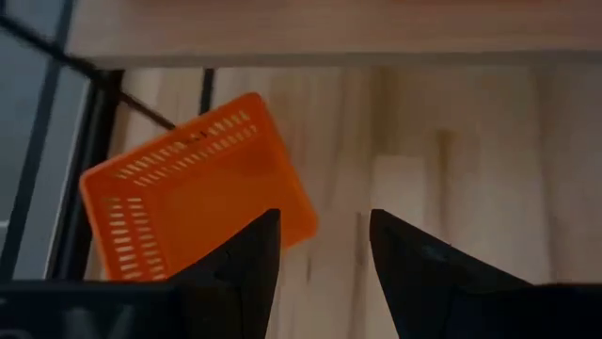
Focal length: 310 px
> Depth of the pale shelf board at pixel (x=130, y=33) from the viewer? Round it. Don't use digits.
six inches
> Depth of the orange basket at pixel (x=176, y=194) from the viewer? Round it. Don't use digits.
eleven inches
> Teleop check: in the wrist view, should I jog up or down to line up with the pale shelf board at pixel (x=130, y=33), and how far? Round it. Don't use digits.
up: three inches
> Check: the orange basket lies to the left of the end effector?
yes
> Operator question: is the pale shelf board at pixel (x=130, y=33) to the gripper's left in this view?
yes
